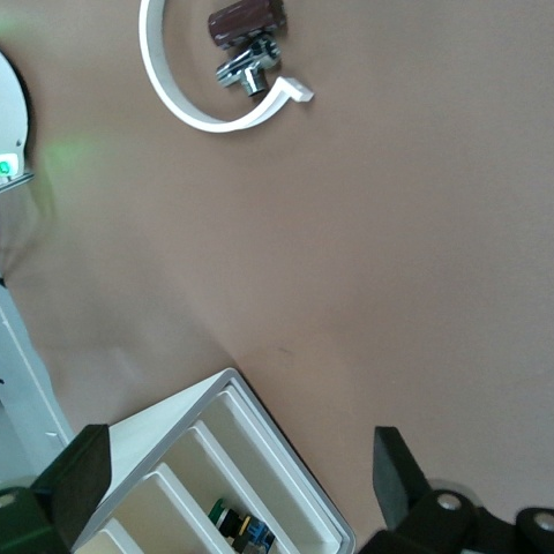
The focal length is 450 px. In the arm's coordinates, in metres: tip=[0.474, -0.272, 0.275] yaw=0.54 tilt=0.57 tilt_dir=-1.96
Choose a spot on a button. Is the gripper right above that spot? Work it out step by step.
Button: pixel (244, 529)
Where the gripper would land: (402, 233)
Offset right in the picture ~ -0.119 m
Offset up in the picture ~ -0.329 m
Picture right, in the arm's axes = (cos(yaw), sin(yaw)) = (cos(0.54), sin(0.54)) = (0.858, 0.514)
Picture up, in the arm's axes = (-sin(yaw), cos(yaw)) = (-0.514, 0.858)
Move = offset right * picture right + offset up * picture up = -0.119 * (0.858, 0.514) + (-0.329) * (-0.514, 0.858) = (0.067, -0.343) m
Goal = tip + move = (0.474, -0.272) + (0.067, -0.343) = (0.541, -0.615) m
Distance to move = sqrt(0.067**2 + (-0.343)**2) = 0.349 m
Lined up (within 0.02 m)? 0.349 >= 0.02, so no
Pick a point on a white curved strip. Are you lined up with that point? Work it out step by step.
White curved strip: pixel (185, 110)
Where the gripper would land: (402, 233)
Offset right in the picture ~ -0.214 m
Offset up in the picture ~ 0.102 m
Picture right, in the arm's axes = (cos(yaw), sin(yaw)) = (cos(0.54), sin(0.54)) = (0.858, 0.514)
Picture up, in the arm's axes = (-sin(yaw), cos(yaw)) = (-0.514, 0.858)
Move = offset right * picture right + offset up * picture up = -0.214 * (0.858, 0.514) + 0.102 * (-0.514, 0.858) = (-0.236, -0.022) m
Goal = tip + move = (0.474, -0.272) + (-0.236, -0.022) = (0.238, -0.294) m
Distance to move = sqrt((-0.236)**2 + (-0.022)**2) = 0.237 m
Lined up (within 0.02 m)? 0.237 >= 0.02, so no
